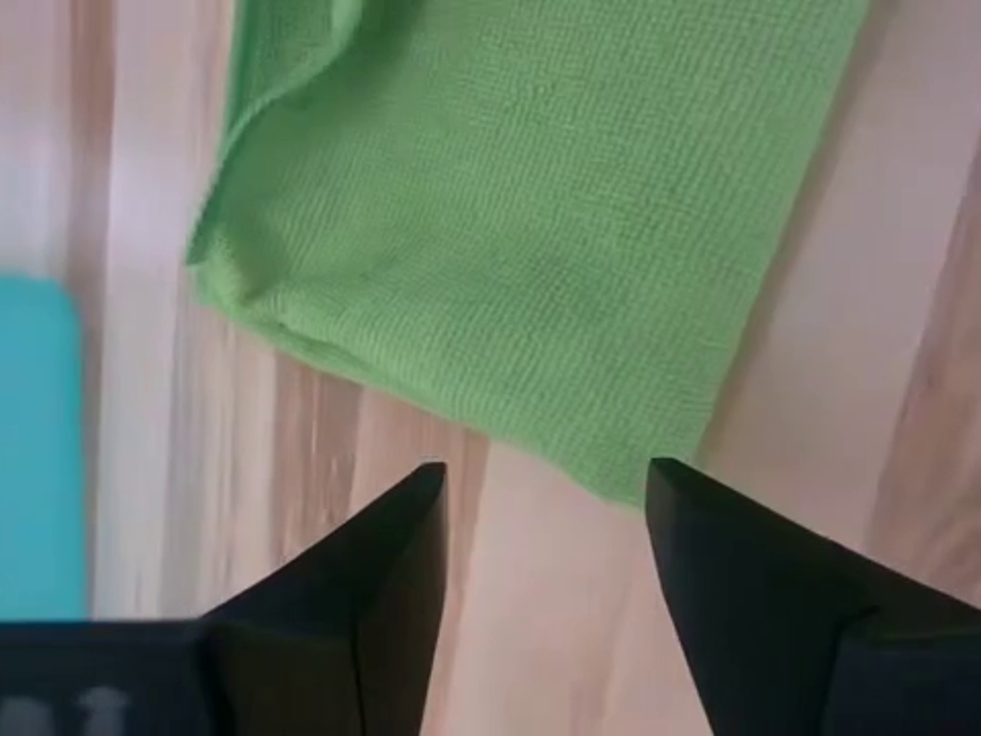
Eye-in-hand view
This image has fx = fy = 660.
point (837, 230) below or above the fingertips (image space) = above
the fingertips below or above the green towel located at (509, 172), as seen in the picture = below
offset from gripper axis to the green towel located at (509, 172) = 4mm left / 47mm up
